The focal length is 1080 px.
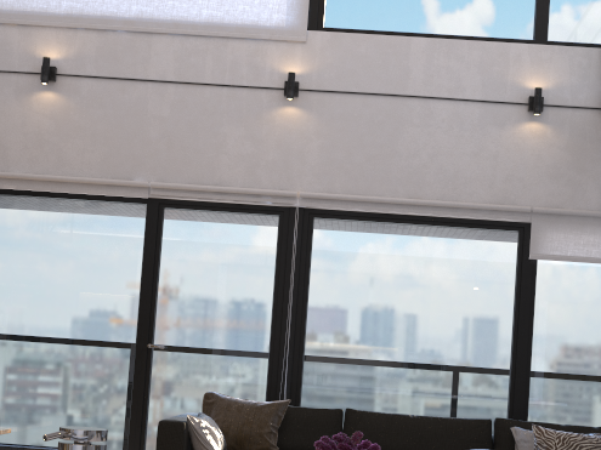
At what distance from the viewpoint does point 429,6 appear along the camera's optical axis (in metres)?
7.74

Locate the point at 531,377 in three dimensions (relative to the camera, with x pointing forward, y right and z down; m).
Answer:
(7.38, 1.60, 1.06)

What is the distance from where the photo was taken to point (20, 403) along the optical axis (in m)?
7.52

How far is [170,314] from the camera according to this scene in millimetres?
7567

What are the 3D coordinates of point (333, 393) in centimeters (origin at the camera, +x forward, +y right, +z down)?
(744, 23, 118)

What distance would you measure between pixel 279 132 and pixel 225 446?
2.32 metres

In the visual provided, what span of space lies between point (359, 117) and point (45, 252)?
2413 millimetres

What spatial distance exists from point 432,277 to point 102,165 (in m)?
2.45

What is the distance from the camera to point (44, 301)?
25.0 ft

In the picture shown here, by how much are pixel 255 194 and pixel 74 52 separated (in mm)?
1641

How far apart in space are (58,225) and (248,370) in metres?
1.69

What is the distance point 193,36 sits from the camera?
7.73m

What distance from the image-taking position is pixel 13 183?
765cm

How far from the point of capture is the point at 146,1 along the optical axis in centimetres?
777

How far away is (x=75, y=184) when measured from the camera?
7.62m

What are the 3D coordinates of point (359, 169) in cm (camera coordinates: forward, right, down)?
(755, 42, -39)

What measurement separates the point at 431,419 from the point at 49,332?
2753mm

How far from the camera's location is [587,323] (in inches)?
292
